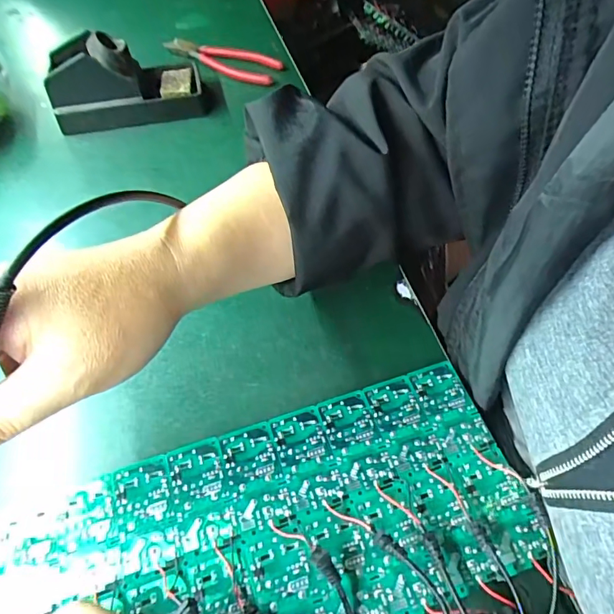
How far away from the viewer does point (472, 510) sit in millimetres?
275

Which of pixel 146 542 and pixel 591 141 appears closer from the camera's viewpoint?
pixel 591 141

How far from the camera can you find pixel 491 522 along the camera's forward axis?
271 millimetres

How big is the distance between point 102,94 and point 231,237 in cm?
34.7

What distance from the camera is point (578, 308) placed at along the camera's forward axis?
210mm

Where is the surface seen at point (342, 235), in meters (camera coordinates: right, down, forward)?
(0.021, -0.042, 0.274)

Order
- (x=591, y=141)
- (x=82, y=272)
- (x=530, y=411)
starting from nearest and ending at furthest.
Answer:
(x=591, y=141)
(x=82, y=272)
(x=530, y=411)

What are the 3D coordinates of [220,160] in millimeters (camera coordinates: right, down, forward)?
(-90, -153, 487)

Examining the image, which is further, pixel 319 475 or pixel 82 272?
pixel 319 475

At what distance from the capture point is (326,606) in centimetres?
25.0

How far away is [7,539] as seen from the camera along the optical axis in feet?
0.882

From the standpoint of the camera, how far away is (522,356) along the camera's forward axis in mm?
256

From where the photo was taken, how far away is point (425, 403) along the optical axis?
0.310m

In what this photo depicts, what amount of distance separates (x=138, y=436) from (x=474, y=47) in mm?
308

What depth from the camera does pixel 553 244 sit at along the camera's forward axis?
207 mm

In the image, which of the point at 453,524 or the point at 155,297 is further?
the point at 453,524

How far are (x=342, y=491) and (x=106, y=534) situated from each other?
139 mm

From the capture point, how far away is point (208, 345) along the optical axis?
1.179ft

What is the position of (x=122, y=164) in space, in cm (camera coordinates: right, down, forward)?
(-19.0, -14.7, 48.2)

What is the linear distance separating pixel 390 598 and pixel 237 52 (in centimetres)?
59.1

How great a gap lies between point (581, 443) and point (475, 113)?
0.174 meters

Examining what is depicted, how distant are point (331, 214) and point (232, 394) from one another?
0.153 metres

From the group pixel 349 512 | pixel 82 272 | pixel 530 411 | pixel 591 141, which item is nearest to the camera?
pixel 591 141
